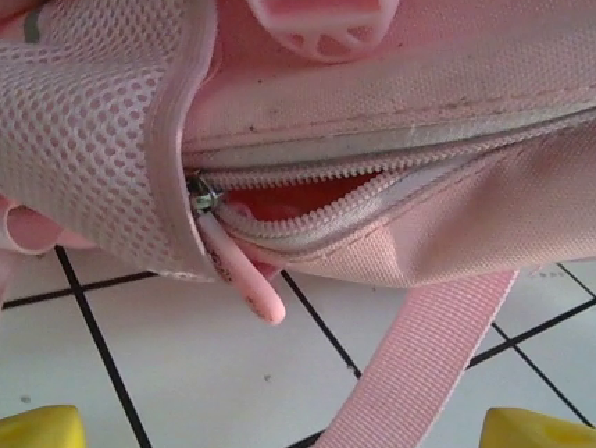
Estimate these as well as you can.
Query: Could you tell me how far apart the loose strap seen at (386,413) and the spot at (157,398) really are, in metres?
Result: As the crow flies, the loose strap seen at (386,413) to the spot at (157,398) is 0.101 metres.
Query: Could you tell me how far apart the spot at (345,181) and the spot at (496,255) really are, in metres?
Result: As the crow flies, the spot at (345,181) to the spot at (496,255) is 0.036 metres.
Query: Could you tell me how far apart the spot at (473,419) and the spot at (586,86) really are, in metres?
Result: As the crow flies, the spot at (473,419) to the spot at (586,86) is 0.194 metres.
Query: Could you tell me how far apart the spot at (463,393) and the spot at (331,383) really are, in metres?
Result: As the crow flies, the spot at (463,393) to the spot at (331,383) is 0.068 metres.
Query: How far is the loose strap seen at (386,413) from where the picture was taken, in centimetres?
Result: The loose strap seen at (386,413) lies at roughly 14.3 centimetres from the camera.
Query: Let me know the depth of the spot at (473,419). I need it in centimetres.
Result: Along the camera's viewing axis, the spot at (473,419) is 25.1 centimetres out.
